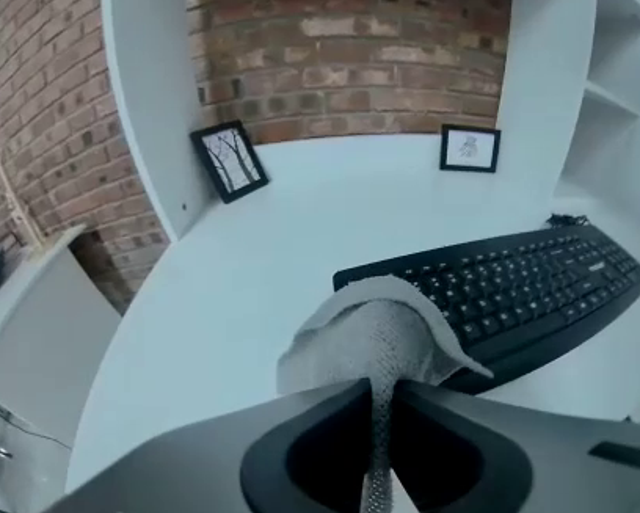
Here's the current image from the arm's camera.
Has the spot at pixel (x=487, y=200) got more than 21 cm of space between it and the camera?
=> Yes.
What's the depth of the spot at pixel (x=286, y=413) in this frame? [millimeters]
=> 72 mm.
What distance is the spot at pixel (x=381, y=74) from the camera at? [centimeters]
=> 47 cm.
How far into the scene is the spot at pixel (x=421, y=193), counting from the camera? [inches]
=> 16 in.
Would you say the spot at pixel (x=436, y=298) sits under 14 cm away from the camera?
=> No.
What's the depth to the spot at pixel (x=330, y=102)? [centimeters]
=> 52 cm.
